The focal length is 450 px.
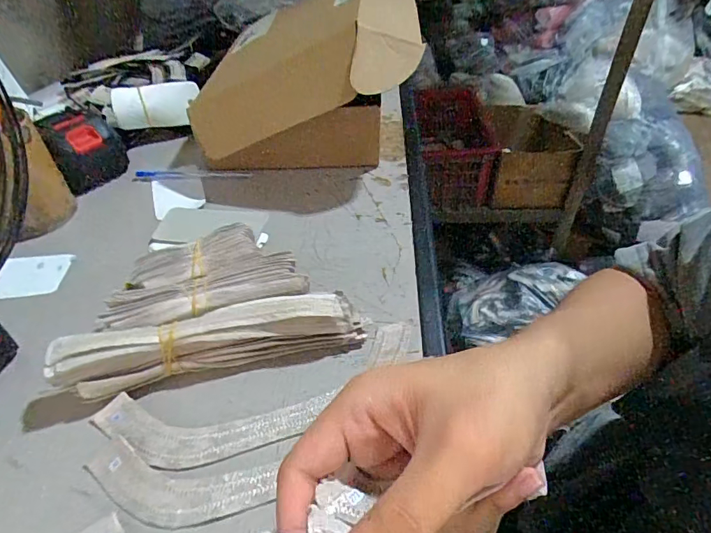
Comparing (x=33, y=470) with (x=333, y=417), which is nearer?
(x=333, y=417)

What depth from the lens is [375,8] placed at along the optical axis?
766 millimetres

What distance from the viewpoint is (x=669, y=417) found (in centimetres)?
32.3

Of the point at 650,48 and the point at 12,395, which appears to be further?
the point at 650,48

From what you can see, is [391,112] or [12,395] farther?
[391,112]

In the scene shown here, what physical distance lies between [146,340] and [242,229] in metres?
0.126

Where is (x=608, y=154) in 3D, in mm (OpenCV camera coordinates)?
(641, -283, 1139)

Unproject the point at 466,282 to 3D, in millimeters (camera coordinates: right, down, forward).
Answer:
(290, 41, 1178)

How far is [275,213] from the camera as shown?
1.487ft

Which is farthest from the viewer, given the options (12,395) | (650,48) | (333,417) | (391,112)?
(650,48)

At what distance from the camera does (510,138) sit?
1.089 meters

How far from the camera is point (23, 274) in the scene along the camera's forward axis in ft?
1.330

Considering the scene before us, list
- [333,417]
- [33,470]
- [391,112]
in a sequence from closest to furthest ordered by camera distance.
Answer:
[333,417] < [33,470] < [391,112]

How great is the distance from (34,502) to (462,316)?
0.936 metres

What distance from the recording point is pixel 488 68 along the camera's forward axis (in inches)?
76.77

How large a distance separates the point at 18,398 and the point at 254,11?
608mm

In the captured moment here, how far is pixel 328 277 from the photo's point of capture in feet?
1.264

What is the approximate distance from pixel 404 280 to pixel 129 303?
21.4 cm

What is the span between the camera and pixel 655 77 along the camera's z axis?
1.858m

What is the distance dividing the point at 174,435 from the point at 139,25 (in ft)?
2.469

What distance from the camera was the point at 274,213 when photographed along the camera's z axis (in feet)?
1.486

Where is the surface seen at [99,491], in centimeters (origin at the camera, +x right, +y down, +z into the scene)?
(-14.8, 13.0, 26.0)

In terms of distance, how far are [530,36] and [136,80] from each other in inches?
73.87
